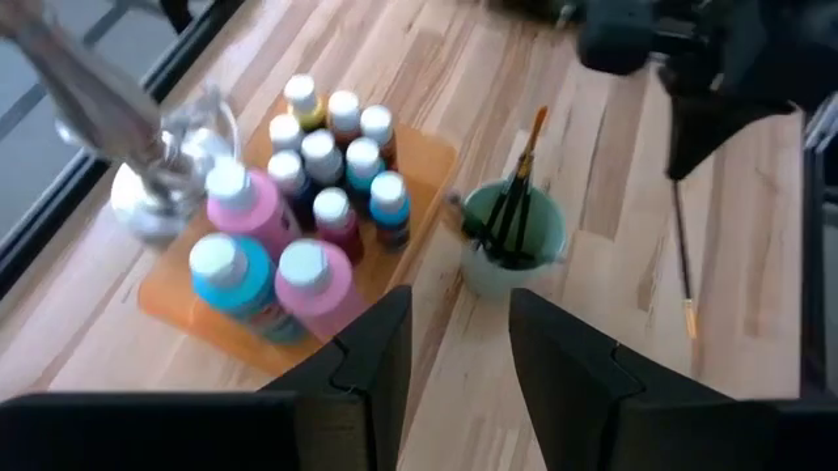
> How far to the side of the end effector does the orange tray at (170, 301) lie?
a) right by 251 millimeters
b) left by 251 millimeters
b)
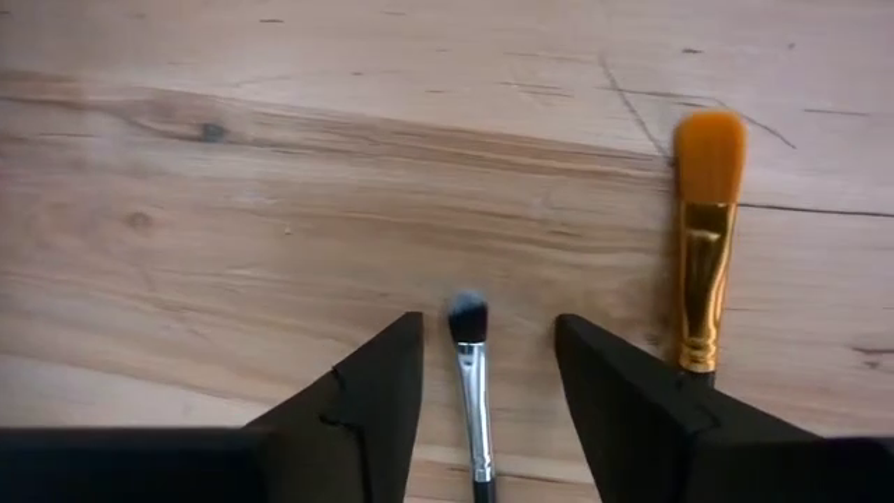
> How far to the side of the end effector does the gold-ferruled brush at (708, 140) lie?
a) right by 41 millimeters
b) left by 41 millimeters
a)
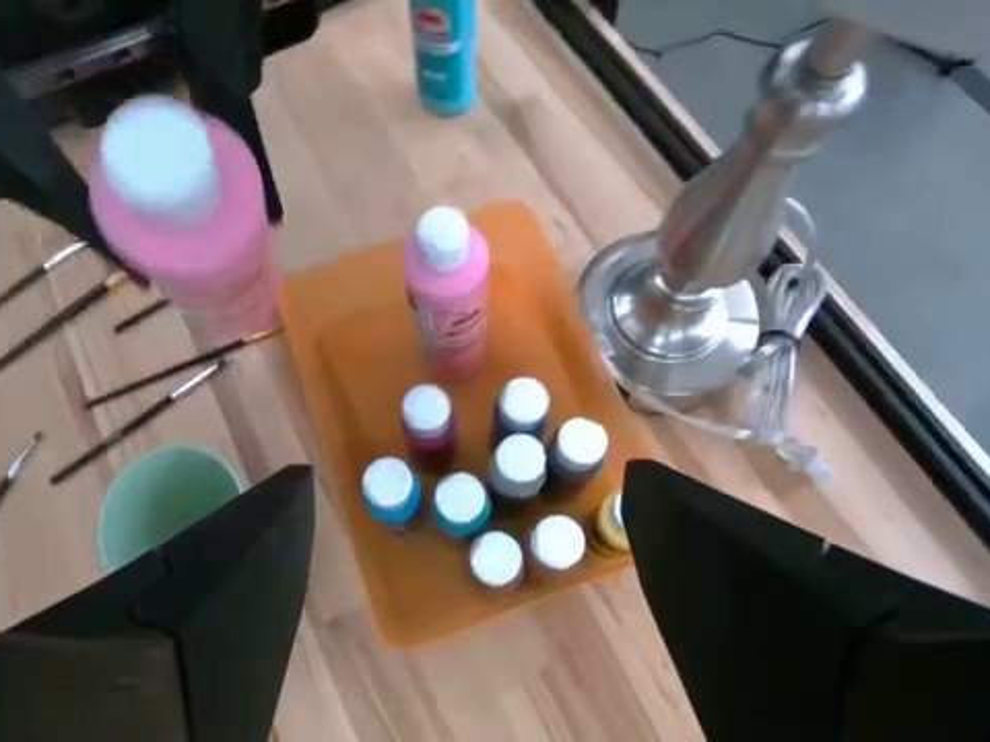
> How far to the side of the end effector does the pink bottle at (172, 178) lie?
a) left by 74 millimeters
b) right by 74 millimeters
a)
